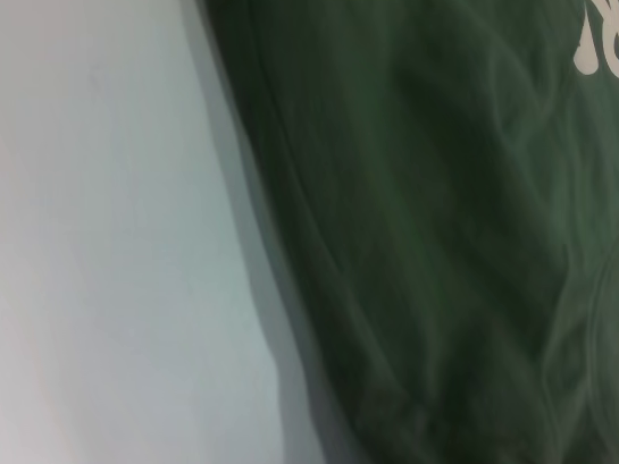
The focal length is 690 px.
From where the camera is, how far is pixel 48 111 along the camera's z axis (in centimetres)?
13.9

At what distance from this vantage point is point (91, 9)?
14.7 cm

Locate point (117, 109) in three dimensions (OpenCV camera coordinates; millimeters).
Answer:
(-41, -26, 149)

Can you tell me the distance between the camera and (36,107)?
138 millimetres

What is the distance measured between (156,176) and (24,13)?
0.134 ft

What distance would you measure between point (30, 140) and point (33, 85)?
11 millimetres

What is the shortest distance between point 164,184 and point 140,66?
0.086 ft

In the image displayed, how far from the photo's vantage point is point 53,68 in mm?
141

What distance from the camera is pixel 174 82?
15.9cm

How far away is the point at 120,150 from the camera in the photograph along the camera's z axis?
5.85 inches

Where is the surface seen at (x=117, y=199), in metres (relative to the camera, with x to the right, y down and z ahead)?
(-0.041, -0.007, 0.147)

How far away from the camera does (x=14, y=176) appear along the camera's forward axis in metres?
0.134

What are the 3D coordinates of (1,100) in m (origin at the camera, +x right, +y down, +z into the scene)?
(-0.059, -0.025, 0.134)

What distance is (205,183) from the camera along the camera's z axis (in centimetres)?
16.2

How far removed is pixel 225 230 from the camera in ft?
0.546
